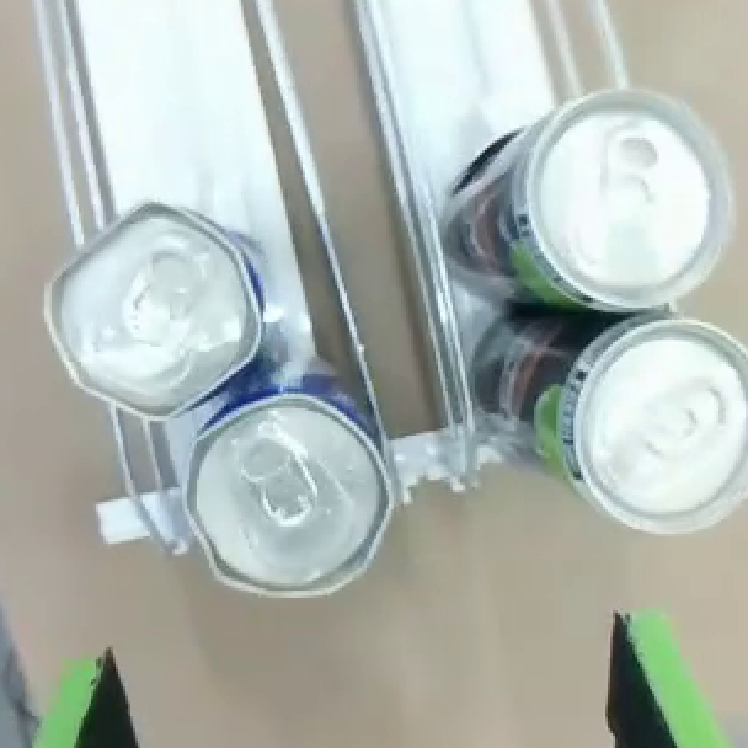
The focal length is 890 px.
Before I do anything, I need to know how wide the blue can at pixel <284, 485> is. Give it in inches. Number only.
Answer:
1.9
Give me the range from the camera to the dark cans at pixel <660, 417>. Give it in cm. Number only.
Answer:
21.2
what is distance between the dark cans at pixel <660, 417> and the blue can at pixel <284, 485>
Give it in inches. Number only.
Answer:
3.7
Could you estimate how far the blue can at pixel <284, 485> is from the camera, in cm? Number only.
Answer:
21.3
